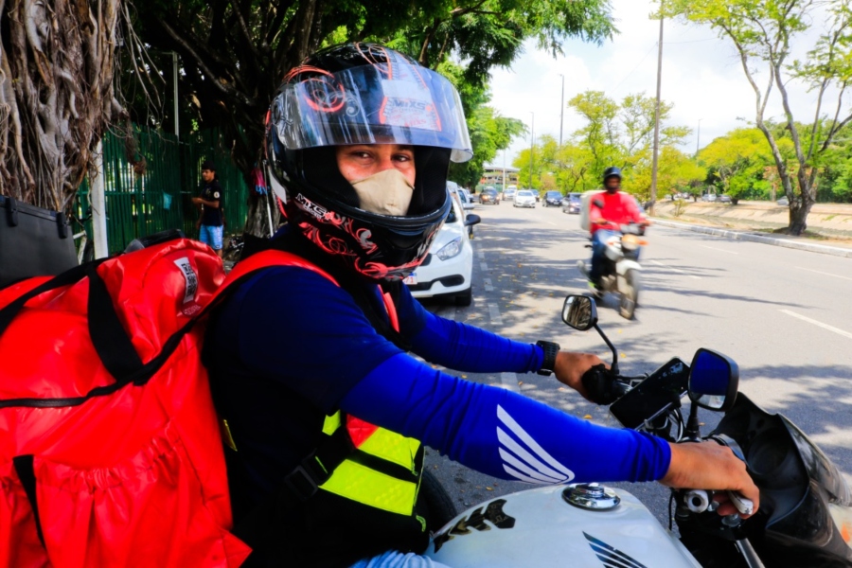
I need the actual distance from the black motorcycle helmet seen at [364, 117] to the white face mask seen at [384, 193], not the on-screen one. 0.11 m
Need depth of the white face mask seen at [384, 193] from the camera. 1.33 m
Where along the depth axis is the fuel cap seen at [592, 497], counting from the camera? 1.26 m
How much distance separates the camera from pixel [36, 479]? 1.05 m
Depth reading at the black motorcycle helmet seen at [364, 117]? 1.33 m
What distance is the mirror housing seen at [713, 381] from the camera at? 1.21 m
